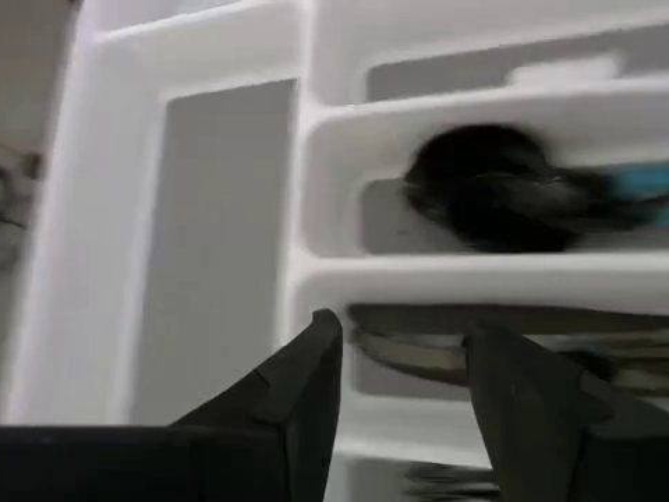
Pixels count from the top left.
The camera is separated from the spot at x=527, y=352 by 78mm.
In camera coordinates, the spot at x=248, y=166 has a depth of 232mm.
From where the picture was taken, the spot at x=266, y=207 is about 222mm away.
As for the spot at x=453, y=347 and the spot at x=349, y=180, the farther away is the spot at x=349, y=180.
